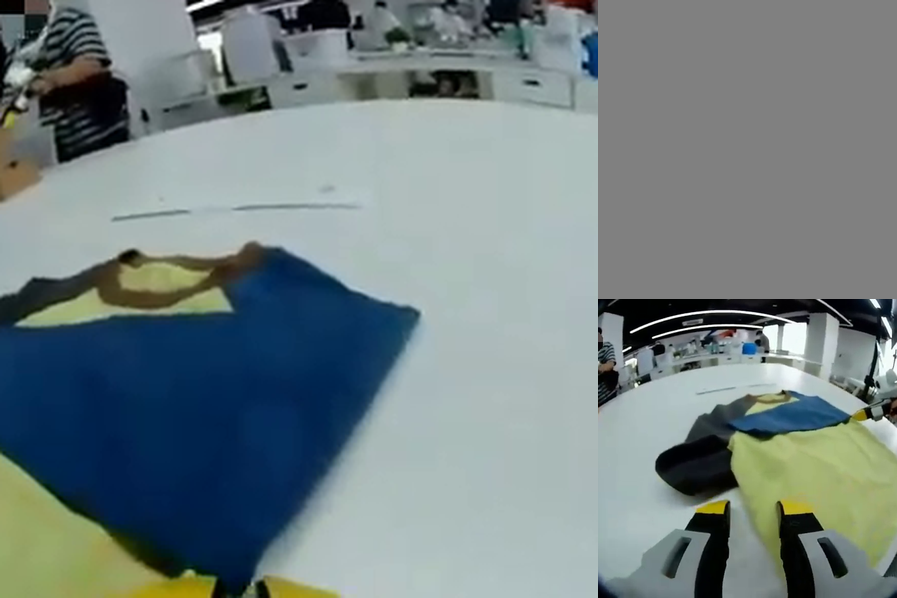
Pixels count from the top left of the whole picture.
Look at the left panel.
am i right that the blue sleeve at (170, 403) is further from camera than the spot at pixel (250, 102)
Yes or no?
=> no
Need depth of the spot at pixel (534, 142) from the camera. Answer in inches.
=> 18.2
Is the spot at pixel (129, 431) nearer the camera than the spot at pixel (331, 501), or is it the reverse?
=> spot at pixel (331, 501)
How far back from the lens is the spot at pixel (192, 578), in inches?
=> 3.4
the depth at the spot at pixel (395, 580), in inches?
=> 4.0
